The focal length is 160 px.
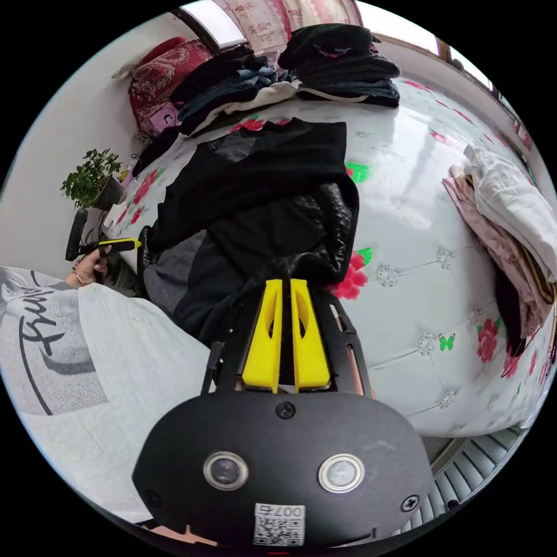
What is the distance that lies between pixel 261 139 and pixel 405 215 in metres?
0.42

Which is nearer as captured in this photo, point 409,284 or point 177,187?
point 409,284

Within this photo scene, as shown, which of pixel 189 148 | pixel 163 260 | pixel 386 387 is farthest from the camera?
pixel 189 148

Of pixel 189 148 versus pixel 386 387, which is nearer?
pixel 386 387

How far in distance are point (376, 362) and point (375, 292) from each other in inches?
4.37

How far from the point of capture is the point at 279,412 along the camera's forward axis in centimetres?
4.5

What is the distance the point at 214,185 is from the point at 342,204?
0.32m

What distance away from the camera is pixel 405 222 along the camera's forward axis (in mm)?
234

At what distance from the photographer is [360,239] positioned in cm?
25.4

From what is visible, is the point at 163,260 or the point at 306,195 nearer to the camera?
the point at 306,195

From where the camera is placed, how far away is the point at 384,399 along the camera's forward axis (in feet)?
0.62

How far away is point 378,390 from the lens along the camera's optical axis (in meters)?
0.20

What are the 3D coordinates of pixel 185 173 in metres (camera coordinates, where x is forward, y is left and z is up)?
(0.423, 0.311, 0.372)

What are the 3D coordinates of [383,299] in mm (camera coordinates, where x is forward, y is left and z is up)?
(226, -168, -24)

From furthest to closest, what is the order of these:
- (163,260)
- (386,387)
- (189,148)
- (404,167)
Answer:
(189,148), (163,260), (404,167), (386,387)

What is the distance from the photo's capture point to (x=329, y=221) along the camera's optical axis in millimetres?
252

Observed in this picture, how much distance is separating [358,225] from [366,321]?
0.16 meters

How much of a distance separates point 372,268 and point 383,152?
12.60 inches

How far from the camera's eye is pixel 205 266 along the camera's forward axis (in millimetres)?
315

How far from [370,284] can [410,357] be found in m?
0.14

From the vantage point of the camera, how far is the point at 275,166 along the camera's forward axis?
0.30m

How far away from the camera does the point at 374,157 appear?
0.28 m

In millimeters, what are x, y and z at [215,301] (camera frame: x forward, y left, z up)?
(293, 118, -33)
